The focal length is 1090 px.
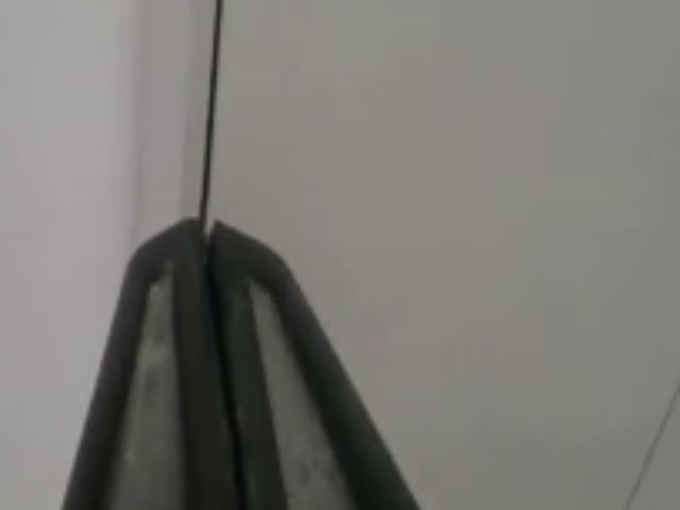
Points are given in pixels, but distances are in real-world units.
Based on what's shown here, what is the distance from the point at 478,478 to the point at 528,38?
0.240m

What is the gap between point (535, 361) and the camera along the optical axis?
20.76 inches

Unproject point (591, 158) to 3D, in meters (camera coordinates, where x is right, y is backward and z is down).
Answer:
(0.097, -0.467, -0.038)

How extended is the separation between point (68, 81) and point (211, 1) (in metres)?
0.323

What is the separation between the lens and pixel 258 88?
40.9 cm

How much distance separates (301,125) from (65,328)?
0.419 m

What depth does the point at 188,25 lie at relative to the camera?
39.0 cm

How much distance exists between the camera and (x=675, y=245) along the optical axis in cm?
50.5

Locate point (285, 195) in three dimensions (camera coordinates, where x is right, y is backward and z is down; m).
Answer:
(-0.024, -0.440, -0.024)

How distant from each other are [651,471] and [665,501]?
2.8 centimetres

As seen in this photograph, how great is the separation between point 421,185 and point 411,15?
74mm

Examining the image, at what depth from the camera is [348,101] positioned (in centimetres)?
42.2

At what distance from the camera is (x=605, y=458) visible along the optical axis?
58.0 centimetres

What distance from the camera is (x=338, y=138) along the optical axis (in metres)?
0.431

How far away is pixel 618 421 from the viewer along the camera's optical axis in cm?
56.4

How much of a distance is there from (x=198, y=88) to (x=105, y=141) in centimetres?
32.3

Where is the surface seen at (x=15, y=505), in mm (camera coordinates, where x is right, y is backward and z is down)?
(-275, -879, 212)

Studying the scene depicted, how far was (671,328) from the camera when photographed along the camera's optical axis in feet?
1.754
